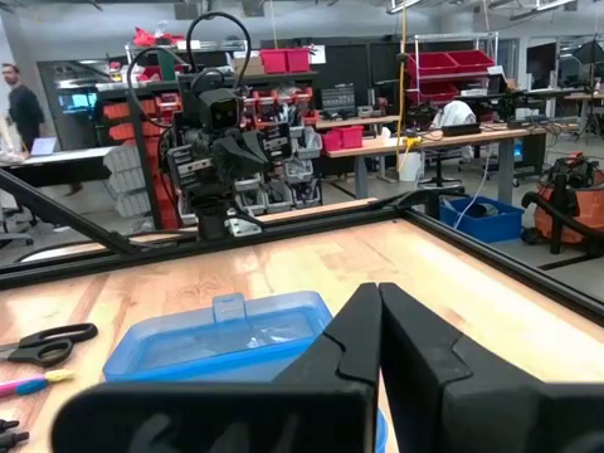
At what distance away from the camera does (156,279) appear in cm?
64.1

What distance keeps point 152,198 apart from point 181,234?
169.9cm

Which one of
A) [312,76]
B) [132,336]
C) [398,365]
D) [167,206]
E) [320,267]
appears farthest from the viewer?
[167,206]

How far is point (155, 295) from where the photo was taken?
0.593 m

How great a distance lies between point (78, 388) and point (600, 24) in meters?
5.948

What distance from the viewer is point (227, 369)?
37.1 cm

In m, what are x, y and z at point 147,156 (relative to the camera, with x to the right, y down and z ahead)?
(-0.835, -0.381, 2.301)

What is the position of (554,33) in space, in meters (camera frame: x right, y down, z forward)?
(2.900, -2.224, 4.432)

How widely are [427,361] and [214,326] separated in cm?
44.4

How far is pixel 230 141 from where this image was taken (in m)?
0.556

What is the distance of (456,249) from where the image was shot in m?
0.615

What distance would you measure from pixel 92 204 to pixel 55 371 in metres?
3.334

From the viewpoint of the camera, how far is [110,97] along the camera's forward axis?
2.273m

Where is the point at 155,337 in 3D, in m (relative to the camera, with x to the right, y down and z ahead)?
(-0.162, 0.124, 0.468)

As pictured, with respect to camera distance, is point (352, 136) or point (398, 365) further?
point (352, 136)

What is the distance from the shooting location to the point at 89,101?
4.295 m

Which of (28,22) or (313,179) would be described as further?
(28,22)

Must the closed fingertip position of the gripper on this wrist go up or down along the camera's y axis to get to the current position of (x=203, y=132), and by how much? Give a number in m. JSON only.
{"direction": "up", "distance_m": 0.152}

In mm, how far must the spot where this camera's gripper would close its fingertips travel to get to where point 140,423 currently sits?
79

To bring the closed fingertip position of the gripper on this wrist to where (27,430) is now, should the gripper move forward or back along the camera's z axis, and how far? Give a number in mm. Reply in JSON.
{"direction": "forward", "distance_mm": 253}

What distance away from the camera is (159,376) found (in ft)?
1.232

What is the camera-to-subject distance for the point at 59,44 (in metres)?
4.374

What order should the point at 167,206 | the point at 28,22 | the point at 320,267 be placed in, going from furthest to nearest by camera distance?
1. the point at 28,22
2. the point at 167,206
3. the point at 320,267

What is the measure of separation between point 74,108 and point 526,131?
13.645ft

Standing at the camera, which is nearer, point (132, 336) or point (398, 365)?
point (398, 365)

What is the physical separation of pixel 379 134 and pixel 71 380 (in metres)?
2.407

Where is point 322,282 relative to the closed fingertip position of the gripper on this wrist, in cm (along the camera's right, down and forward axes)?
(1.0, 5.9, 46.0)
